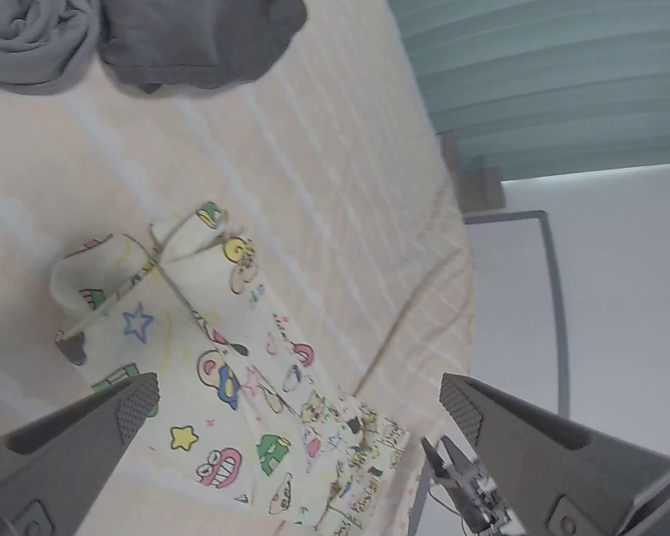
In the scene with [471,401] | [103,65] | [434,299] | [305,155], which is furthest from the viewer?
[434,299]

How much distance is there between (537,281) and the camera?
3.830 feet

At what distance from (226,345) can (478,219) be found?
4.980 feet

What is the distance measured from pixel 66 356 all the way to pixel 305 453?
0.270 m

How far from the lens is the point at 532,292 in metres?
1.151

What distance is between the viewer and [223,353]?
21.5 cm

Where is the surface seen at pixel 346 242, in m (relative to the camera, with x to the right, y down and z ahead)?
(0.017, -0.037, 0.437)

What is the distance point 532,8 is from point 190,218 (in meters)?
1.539

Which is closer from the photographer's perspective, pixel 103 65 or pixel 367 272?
pixel 103 65

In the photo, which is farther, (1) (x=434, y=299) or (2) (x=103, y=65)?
(1) (x=434, y=299)

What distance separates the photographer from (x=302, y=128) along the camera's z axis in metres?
0.350

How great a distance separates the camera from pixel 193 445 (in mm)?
190

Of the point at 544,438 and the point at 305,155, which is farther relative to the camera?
the point at 305,155

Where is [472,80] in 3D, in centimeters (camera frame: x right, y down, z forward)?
(68.2, -86.4, 121.4)

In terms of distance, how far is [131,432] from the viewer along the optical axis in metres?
0.071

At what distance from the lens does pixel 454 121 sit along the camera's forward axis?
4.680ft

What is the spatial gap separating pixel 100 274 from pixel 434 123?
167.6 centimetres

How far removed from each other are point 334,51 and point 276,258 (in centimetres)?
39.1

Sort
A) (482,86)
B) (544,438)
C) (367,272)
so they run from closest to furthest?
1. (544,438)
2. (367,272)
3. (482,86)

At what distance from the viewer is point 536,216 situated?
53.28 inches

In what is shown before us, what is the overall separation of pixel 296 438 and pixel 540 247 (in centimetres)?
139.7

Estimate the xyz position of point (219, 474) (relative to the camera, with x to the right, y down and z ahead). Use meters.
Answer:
(-0.088, 0.169, 0.209)

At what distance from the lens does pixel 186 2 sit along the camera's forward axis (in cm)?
13.9
